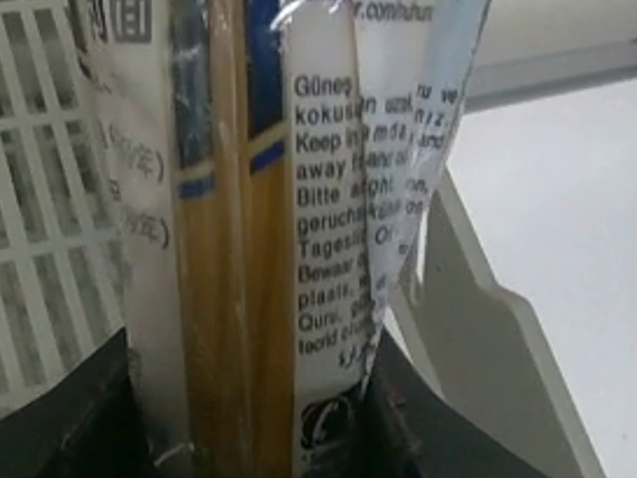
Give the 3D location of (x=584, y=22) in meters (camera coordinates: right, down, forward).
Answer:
(0.185, -0.151, 0.640)

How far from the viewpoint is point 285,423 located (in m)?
0.11

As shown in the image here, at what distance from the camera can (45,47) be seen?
0.28m

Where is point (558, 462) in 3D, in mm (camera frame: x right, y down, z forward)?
(66, 62, 255)

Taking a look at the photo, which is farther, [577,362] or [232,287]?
[577,362]

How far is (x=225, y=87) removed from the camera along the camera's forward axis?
0.298 ft

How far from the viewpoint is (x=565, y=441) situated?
0.25 m

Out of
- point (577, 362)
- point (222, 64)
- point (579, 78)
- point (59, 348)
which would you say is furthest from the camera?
point (579, 78)

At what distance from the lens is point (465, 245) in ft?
0.91

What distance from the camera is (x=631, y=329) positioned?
2.023 feet

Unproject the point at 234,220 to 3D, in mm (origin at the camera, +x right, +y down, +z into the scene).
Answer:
(-9, -2, 96)

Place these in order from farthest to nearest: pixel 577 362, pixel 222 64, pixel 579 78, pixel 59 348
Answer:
pixel 579 78 > pixel 577 362 > pixel 59 348 > pixel 222 64

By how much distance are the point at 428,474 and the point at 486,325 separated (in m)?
0.19

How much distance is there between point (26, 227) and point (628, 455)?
0.45m

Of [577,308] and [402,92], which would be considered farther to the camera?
[577,308]

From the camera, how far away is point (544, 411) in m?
0.26

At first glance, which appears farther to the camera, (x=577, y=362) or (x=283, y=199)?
(x=577, y=362)

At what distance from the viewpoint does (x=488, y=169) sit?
620mm

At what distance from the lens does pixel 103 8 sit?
91 mm

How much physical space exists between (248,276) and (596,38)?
64.4 cm

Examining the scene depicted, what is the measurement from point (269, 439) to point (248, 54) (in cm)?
4.4

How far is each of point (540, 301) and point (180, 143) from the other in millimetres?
527

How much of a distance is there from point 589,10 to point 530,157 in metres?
0.10
